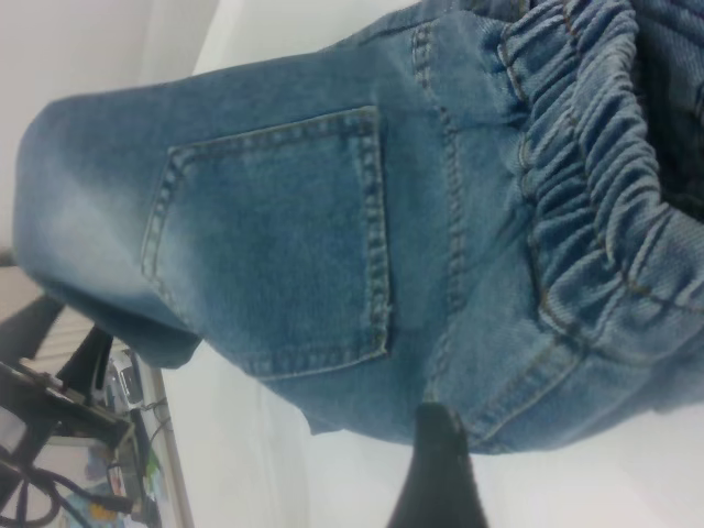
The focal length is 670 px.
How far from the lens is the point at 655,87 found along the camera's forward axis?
0.653ft

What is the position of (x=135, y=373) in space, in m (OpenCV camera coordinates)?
(-0.597, 0.294, 1.913)

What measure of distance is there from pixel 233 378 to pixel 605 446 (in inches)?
18.77

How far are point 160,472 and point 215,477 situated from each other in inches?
43.36

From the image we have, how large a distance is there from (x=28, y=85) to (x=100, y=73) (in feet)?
0.235

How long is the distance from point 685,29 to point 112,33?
1.908ft

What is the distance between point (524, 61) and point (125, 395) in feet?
6.161

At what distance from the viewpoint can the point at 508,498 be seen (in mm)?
324

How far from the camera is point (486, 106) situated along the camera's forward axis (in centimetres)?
22.4

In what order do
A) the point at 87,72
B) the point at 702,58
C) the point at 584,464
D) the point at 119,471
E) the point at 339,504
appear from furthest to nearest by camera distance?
the point at 119,471 > the point at 87,72 > the point at 339,504 > the point at 584,464 > the point at 702,58

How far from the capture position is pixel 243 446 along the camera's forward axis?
68.7 centimetres

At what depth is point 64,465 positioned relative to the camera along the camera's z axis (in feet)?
9.604

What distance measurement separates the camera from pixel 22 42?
2.044 ft

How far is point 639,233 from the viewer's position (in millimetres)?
154

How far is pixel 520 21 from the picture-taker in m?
0.228

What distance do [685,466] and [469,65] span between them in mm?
157

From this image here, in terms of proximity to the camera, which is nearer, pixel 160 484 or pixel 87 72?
pixel 87 72

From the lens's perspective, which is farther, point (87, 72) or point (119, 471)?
point (119, 471)

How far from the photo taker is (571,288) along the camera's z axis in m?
0.173

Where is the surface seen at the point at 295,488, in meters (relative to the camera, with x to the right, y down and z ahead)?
(-0.043, 0.188, 0.577)

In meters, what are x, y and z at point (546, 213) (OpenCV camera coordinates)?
(0.057, -0.016, 0.191)

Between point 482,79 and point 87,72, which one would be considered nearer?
point 482,79

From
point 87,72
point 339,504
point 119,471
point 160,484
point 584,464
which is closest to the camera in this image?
point 584,464
